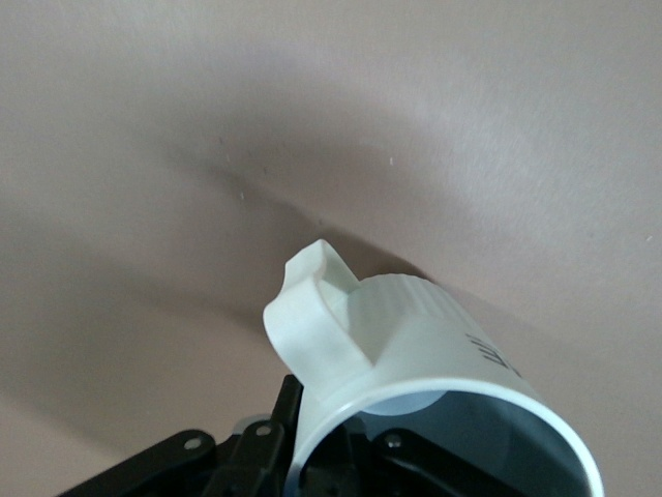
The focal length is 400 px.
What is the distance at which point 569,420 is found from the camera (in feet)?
0.722

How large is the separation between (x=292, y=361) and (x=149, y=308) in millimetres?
171

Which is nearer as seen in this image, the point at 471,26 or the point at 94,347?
the point at 471,26

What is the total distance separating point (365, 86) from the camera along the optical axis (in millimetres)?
196

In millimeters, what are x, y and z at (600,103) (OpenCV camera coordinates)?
(123, -68, 182)

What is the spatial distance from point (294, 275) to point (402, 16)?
13.5 centimetres

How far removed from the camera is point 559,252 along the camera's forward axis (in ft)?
0.656

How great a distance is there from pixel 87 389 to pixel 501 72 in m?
0.312

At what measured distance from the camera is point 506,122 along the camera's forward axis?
19.0 centimetres

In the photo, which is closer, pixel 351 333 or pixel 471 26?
pixel 351 333

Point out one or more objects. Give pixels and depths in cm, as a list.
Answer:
- cup [423,342]: 11.5 cm

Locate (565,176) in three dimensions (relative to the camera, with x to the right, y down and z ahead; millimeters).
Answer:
(112, -35, 192)

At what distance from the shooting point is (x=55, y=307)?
25.5cm

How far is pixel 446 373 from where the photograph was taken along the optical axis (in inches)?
3.80

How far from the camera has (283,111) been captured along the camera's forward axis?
8.07 inches

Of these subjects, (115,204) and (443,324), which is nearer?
(443,324)

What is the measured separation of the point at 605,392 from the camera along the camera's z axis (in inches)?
8.40

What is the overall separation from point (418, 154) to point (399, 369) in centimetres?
12.9
